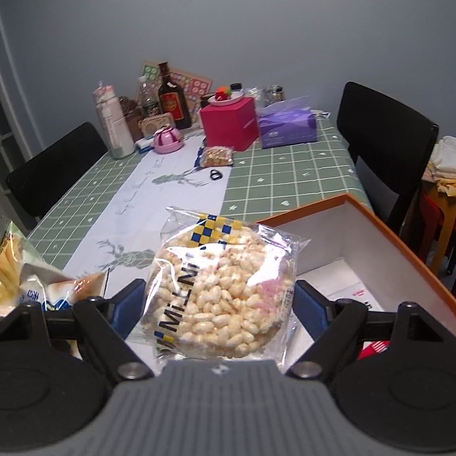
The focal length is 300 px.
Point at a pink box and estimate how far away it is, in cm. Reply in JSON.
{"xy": [228, 126], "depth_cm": 74.7}
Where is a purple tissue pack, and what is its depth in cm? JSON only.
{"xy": [287, 122], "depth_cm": 71.3}
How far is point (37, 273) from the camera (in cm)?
18.0
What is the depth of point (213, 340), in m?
0.12
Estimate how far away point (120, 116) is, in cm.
87.4
